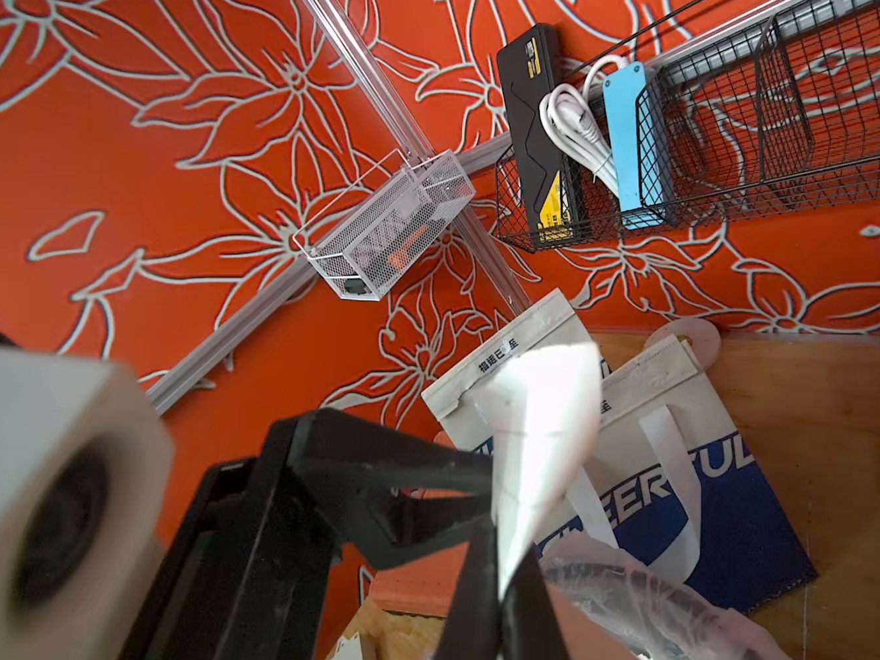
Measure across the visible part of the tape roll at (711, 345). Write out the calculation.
Real size: about 10.4 cm
Edge pixels: (658, 328), (719, 349)
Size in the image = sqrt((719 - 658)^2 + (349 - 328)^2) = 65 px
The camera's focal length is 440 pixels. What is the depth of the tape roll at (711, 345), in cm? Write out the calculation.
Depth = focal length * real size / size in the image = 440 * 10.4 / 65 = 70.4 cm
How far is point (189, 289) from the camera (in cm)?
62.3
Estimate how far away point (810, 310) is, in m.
0.603
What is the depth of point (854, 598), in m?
0.385
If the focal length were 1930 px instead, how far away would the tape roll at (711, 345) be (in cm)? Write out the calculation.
Depth = focal length * real size / size in the image = 1930 * 10.4 / 65 = 308.8 cm
